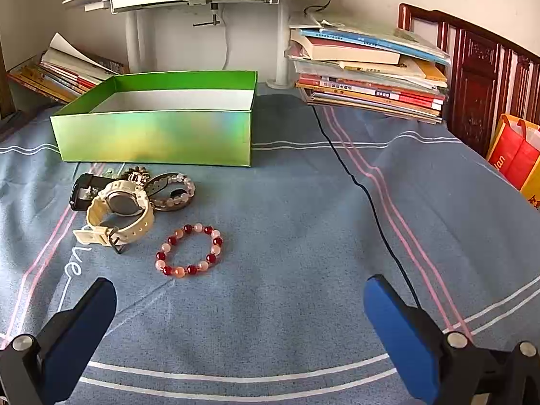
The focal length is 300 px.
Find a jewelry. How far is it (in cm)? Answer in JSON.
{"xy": [217, 242], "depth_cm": 25.5}
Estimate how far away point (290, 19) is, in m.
0.506
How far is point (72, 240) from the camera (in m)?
0.256
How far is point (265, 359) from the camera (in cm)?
17.3
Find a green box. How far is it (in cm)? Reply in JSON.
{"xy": [152, 116], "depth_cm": 32.8}
